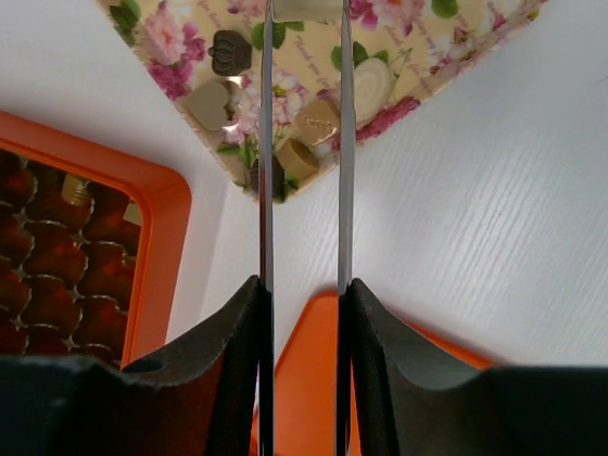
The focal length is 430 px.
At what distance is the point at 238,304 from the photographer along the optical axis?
0.11 meters

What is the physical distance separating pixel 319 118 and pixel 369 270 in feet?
0.35

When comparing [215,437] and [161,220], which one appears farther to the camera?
[161,220]

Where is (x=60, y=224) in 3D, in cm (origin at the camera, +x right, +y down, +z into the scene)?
(-16.4, -0.2, 28.9)

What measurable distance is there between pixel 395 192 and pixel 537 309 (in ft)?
0.41

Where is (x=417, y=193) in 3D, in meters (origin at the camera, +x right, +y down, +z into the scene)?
(0.073, -0.022, 0.271)

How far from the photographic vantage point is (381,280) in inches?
11.57

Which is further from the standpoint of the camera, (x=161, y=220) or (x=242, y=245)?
(x=242, y=245)

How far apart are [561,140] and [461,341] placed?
5.75 inches

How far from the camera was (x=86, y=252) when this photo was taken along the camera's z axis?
0.29m

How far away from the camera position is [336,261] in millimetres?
296

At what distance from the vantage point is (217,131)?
280mm

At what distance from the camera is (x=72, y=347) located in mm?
310

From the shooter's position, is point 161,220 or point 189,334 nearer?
point 189,334

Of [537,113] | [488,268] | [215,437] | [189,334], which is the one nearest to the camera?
[215,437]

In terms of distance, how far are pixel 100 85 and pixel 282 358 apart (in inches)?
9.31

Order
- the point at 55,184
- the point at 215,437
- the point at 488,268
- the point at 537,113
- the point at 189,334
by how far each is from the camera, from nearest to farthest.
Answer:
the point at 215,437 < the point at 189,334 < the point at 537,113 < the point at 488,268 < the point at 55,184

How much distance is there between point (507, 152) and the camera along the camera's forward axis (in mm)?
252

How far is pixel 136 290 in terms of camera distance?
0.27 meters

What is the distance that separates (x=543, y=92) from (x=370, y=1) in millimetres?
112

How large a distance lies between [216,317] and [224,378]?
0.03 metres

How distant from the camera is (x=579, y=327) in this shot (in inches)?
10.80

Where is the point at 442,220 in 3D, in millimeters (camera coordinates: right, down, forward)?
(90, -4, 273)
